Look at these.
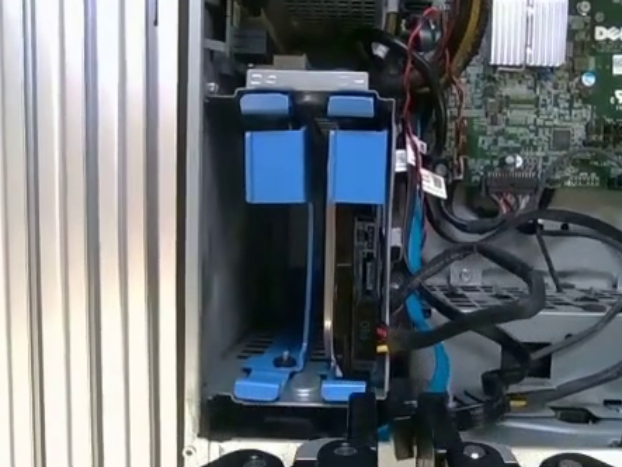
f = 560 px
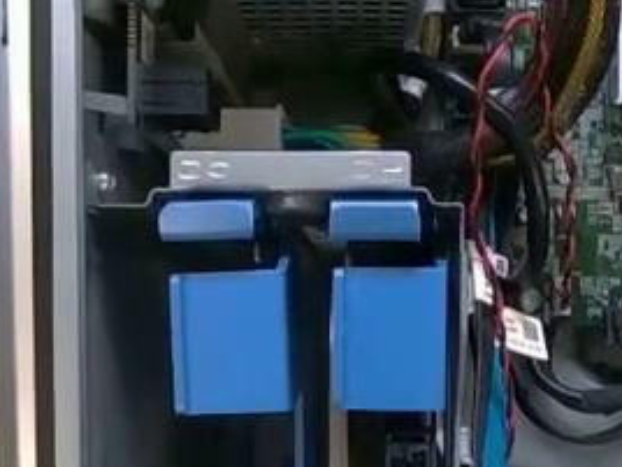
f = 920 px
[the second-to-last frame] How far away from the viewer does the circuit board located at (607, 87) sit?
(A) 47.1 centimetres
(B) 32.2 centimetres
B
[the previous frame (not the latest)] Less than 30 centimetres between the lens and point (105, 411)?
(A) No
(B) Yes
A
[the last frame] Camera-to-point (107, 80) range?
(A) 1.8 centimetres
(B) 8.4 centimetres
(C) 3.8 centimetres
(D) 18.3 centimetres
D
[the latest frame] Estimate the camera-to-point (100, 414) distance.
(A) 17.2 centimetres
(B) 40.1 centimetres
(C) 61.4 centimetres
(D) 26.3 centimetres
A
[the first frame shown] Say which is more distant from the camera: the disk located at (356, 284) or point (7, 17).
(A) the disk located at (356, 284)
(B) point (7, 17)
B
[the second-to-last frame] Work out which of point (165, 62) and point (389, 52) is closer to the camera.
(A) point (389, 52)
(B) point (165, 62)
A
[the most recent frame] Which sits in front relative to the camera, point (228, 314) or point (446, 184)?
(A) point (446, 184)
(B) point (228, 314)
B
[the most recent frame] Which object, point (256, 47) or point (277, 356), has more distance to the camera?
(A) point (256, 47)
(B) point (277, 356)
A
